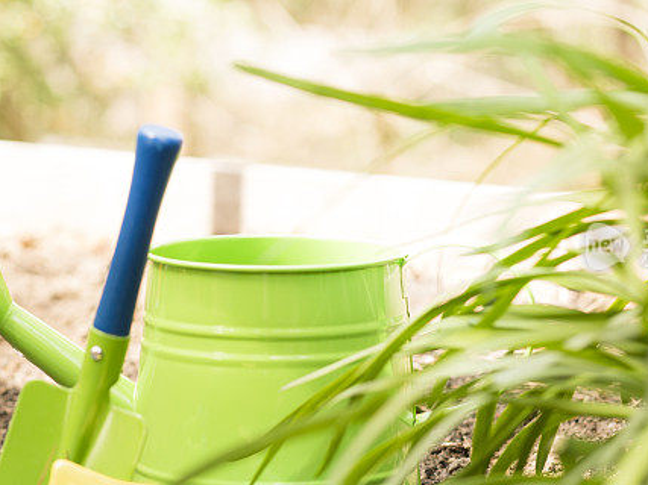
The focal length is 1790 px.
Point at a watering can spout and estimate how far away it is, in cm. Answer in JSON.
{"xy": [23, 332], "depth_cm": 84.3}
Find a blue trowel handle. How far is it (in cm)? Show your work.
Pixel: (137, 228)
Edges: (110, 334), (163, 126)
Size in pixels = sqrt((163 - 110)^2 + (334 - 126)^2) = 215 px
True size ≈ 9.5 cm
Depth = focal length * true size / size in pixels = 1790 * 9.5 / 215 = 79.1 cm
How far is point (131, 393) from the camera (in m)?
0.848
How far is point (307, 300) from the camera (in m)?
0.809
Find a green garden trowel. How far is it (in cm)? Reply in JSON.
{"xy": [73, 369], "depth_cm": 84.6}
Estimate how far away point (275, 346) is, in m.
0.807
